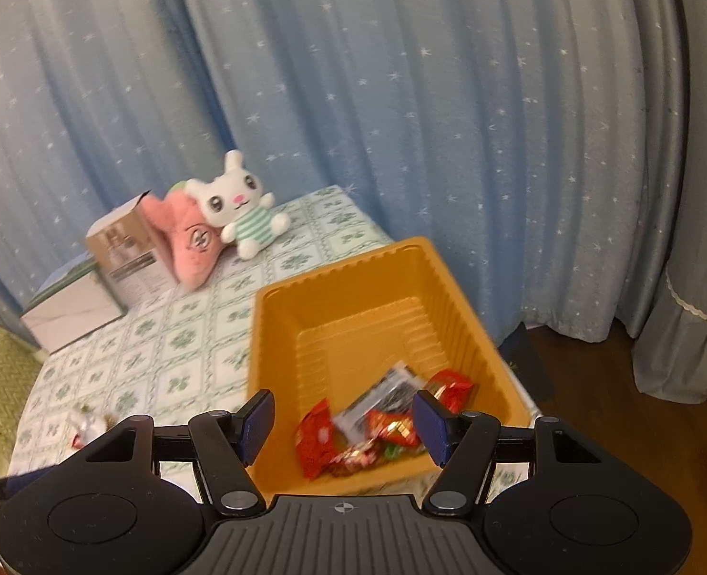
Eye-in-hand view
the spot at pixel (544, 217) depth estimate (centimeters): 97
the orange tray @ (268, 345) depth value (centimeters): 38
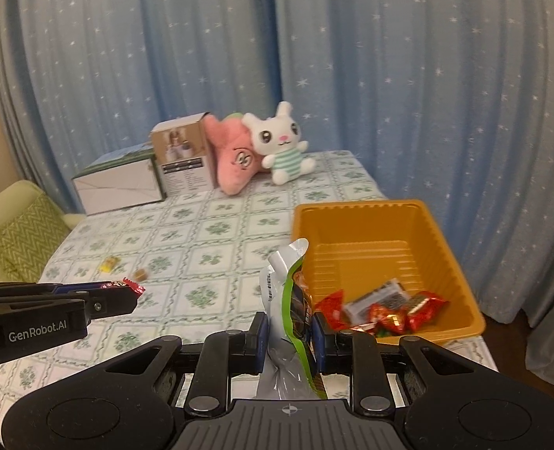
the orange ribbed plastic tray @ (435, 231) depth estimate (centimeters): 38
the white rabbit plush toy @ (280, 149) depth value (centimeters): 68
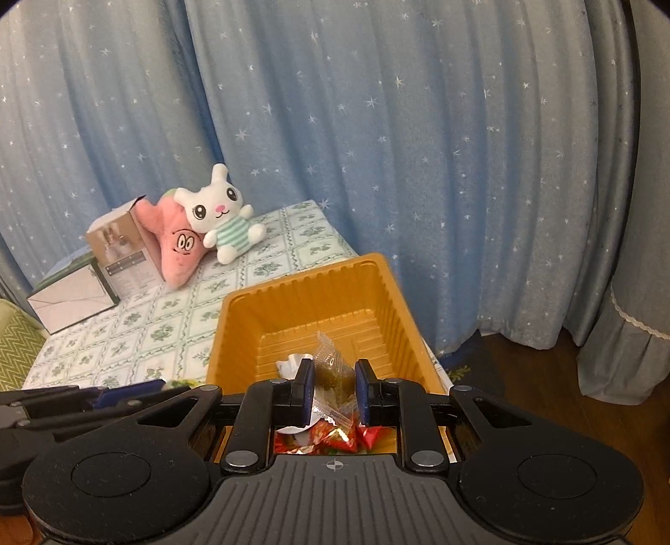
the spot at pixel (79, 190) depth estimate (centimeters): 79
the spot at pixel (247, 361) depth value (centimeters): 37
